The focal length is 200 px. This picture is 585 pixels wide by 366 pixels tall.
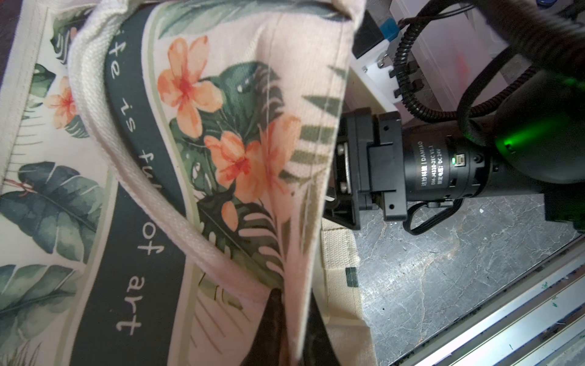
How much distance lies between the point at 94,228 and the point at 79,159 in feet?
0.174

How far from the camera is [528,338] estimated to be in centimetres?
22.7

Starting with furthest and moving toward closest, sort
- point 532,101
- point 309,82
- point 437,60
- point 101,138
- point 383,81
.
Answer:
point 437,60, point 383,81, point 101,138, point 532,101, point 309,82

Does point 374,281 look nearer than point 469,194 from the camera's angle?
No

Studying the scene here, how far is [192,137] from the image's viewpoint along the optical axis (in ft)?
0.365

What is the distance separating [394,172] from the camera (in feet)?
0.416

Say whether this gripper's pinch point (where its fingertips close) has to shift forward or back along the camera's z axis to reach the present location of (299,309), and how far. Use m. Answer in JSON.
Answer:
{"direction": "back", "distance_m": 0.024}

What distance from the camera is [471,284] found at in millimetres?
239

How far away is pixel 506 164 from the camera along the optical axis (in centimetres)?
12.8

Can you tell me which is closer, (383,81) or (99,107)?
(99,107)

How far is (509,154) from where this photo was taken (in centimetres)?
11.7

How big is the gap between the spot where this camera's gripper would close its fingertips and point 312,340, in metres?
0.031

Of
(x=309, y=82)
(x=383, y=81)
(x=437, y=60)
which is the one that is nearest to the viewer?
(x=309, y=82)

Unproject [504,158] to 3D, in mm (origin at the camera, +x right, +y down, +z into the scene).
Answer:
(132, -13, 126)

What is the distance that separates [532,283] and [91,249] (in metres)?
0.432

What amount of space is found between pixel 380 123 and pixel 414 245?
18.6 centimetres

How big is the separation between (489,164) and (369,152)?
7.9cm

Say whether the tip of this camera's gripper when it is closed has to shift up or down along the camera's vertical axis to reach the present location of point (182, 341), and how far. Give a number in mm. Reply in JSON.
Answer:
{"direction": "down", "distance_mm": 32}

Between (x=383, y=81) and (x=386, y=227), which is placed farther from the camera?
(x=386, y=227)

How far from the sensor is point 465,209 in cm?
25.3

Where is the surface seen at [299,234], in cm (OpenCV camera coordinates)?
(0.3, 1.9, 7.6)

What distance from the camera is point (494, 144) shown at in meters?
0.127

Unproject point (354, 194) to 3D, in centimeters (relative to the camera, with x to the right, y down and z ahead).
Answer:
(3.9, 0.7, 12.6)

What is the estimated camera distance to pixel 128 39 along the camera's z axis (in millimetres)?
114

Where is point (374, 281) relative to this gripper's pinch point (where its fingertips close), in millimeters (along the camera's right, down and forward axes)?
(100, 60, 147)

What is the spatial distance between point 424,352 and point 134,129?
1.107ft

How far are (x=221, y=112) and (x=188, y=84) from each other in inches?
0.88
